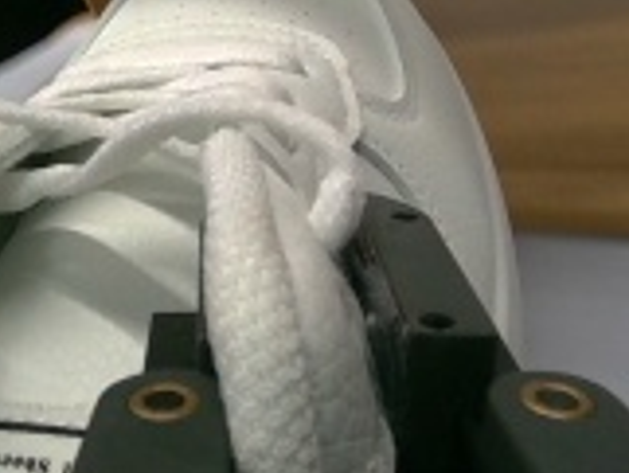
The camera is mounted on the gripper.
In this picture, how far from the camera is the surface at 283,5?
~186 mm.
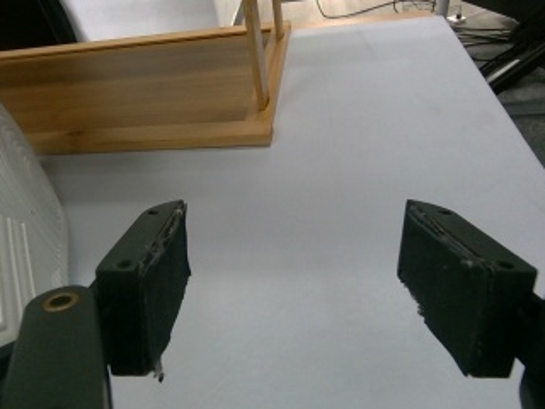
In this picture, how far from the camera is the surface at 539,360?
~65 mm.
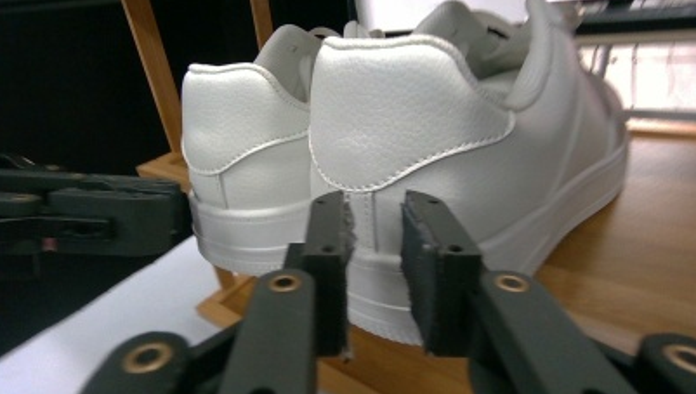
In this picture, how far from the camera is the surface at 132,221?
~170 mm.
